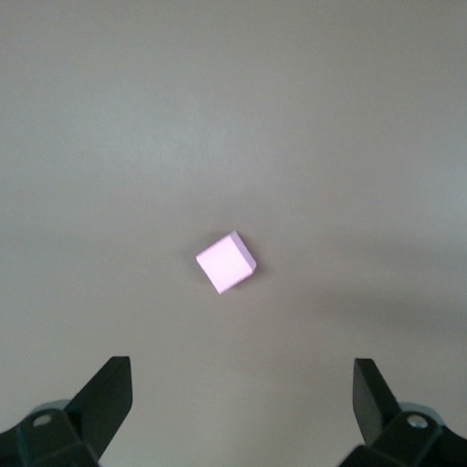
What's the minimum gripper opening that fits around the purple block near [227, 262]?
Best guess: 2.7 inches.
